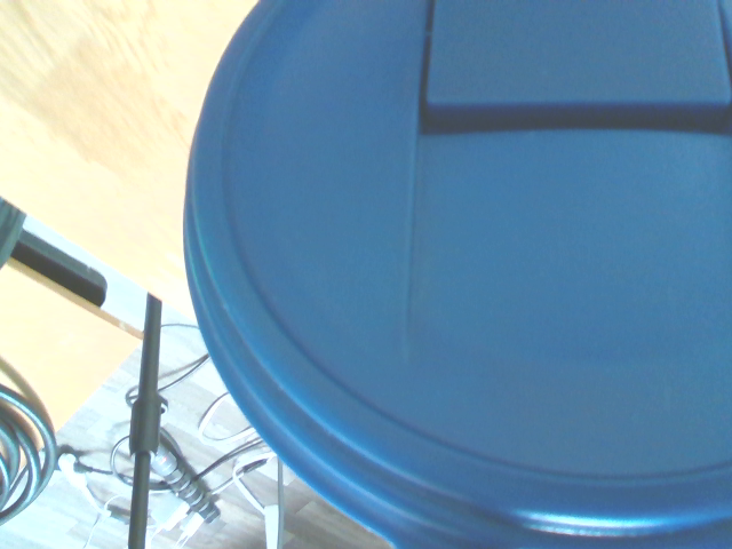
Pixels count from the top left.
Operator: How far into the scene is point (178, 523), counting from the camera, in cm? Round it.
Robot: 187 cm
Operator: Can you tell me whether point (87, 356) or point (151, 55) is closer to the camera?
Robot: point (151, 55)
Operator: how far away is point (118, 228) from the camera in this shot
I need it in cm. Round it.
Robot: 38 cm
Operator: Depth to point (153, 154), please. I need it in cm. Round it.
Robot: 36 cm
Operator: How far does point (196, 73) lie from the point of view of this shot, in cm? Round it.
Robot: 34 cm
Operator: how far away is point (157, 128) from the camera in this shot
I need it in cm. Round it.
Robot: 35 cm
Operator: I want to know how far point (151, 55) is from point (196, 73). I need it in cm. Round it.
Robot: 2 cm
